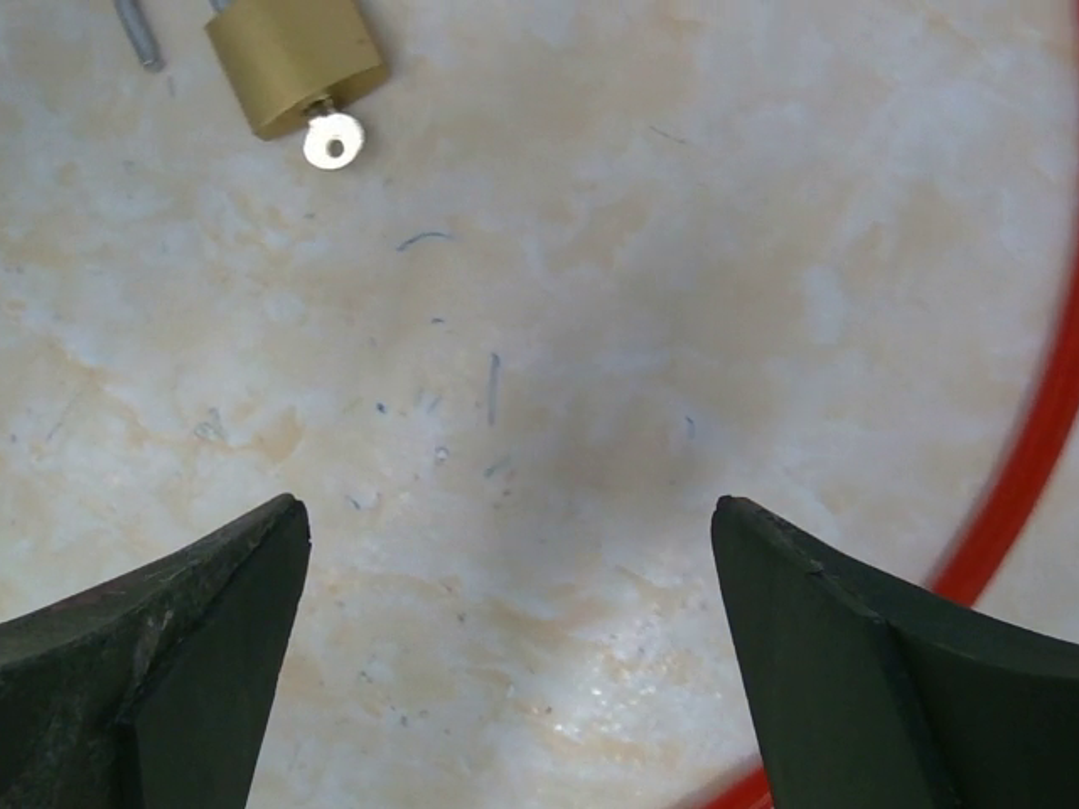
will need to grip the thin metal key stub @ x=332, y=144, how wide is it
2.0 cm
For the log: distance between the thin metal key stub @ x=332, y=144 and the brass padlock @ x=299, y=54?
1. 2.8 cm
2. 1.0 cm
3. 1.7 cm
1
